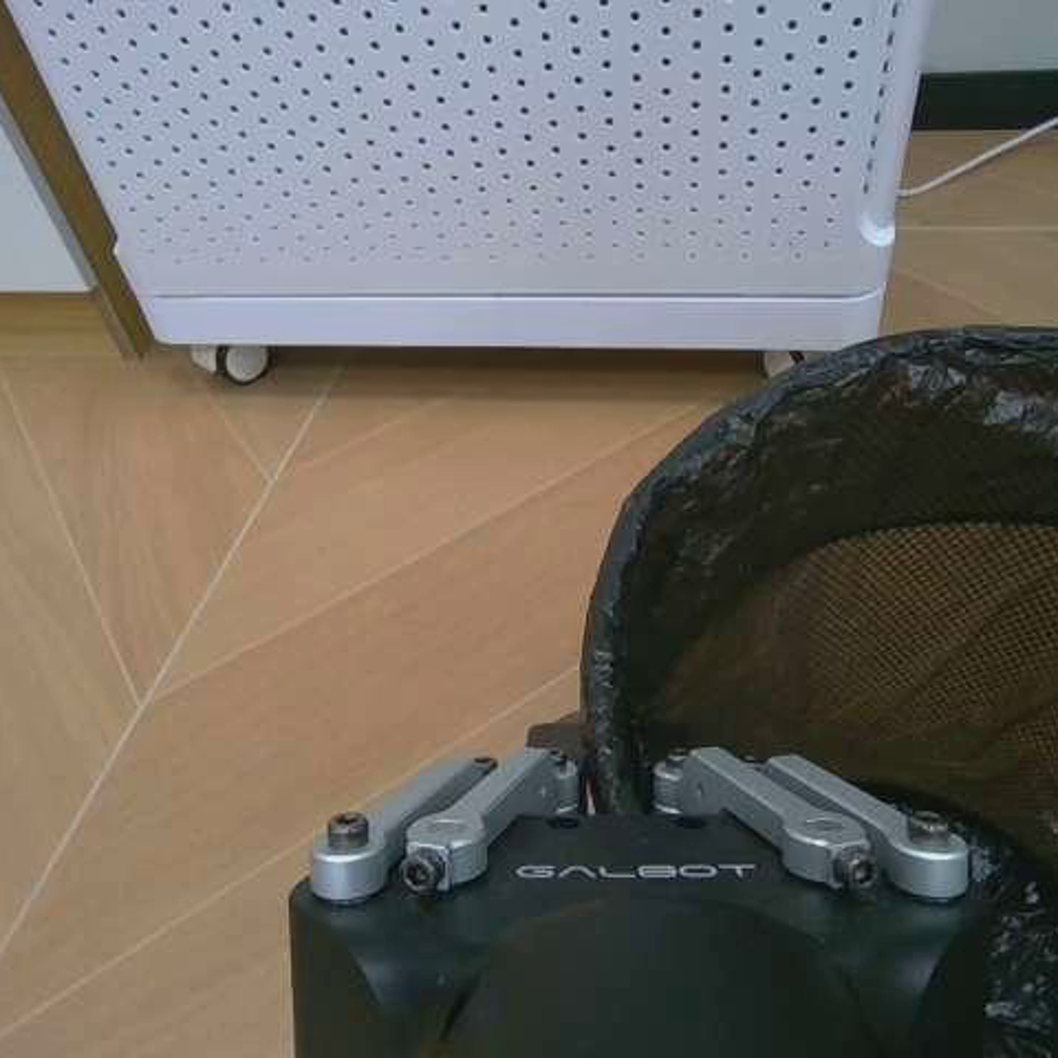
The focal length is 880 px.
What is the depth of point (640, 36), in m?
0.499
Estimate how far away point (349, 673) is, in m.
0.538
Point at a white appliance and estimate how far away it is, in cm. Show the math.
Pixel: (474, 153)
Opposite edges: (91, 176), (900, 176)
Size in the image = 900 - 91 = 809 px
Physical size: about 54.9 cm
Depth = focal length * physical size / size in the image = 880 * 54.9 / 809 = 59.7 cm
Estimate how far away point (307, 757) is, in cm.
49.9
